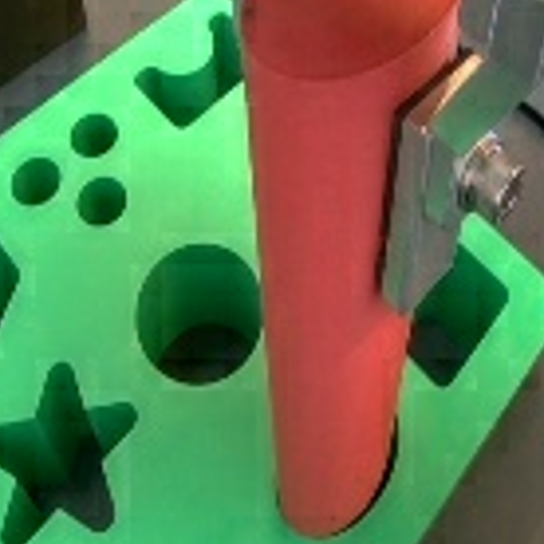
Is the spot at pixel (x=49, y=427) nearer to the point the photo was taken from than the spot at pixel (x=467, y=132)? No.
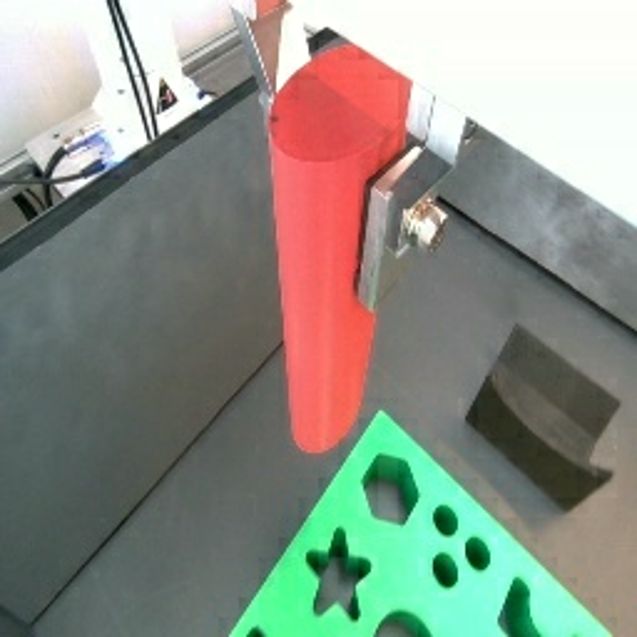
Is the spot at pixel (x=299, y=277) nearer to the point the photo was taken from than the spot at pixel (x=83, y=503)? Yes.
